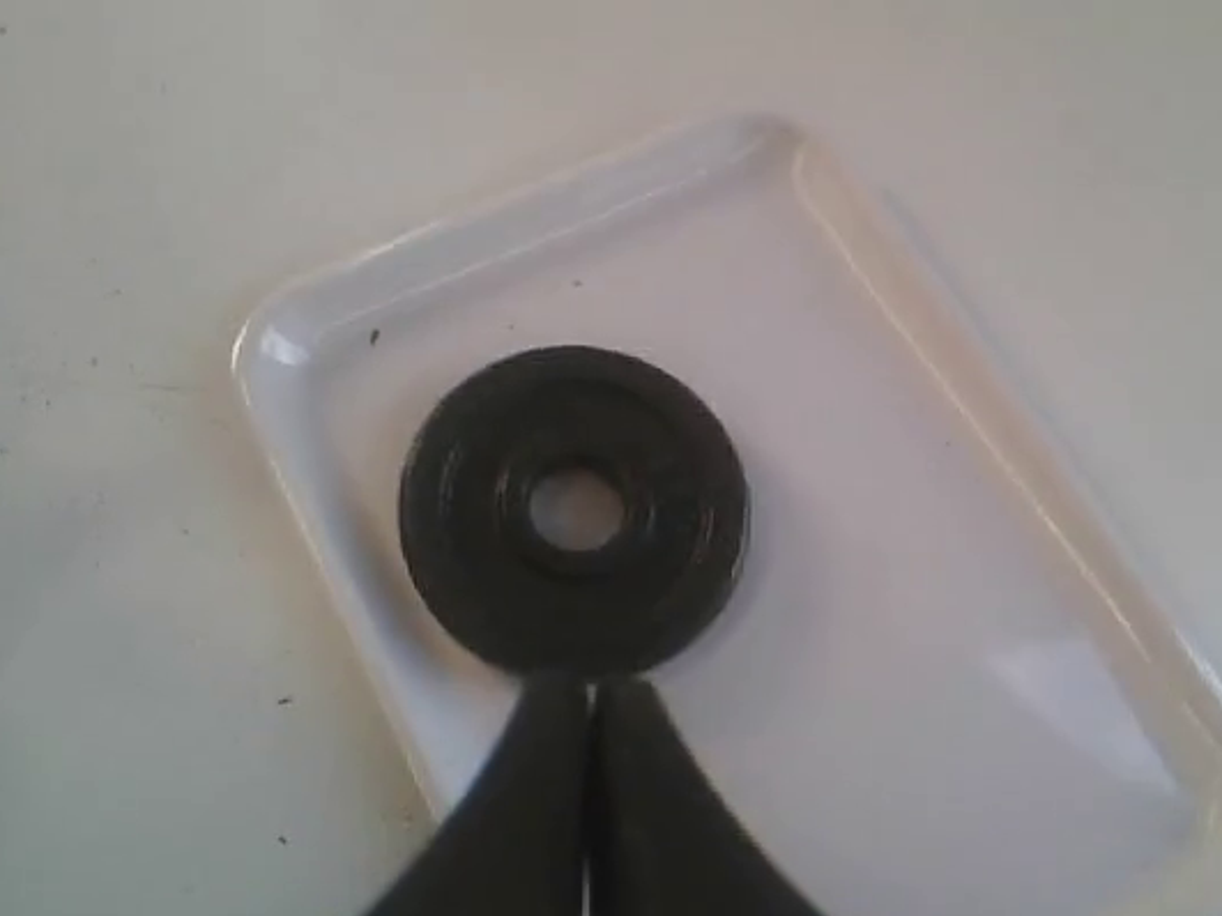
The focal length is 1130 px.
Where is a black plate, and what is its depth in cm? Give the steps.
Location: (574, 509)
Opposite edges: (401, 512), (746, 512)
Size in pixels = 746 - 401 = 345 px
Real size ≈ 8.7 cm
Depth = focal length × real size / size in pixels = 1130 × 8.7 / 345 = 28.5 cm
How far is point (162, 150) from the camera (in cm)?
34.8
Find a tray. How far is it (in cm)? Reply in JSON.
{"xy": [1029, 693], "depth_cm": 28.4}
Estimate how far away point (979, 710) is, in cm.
28.1
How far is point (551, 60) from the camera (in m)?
0.35
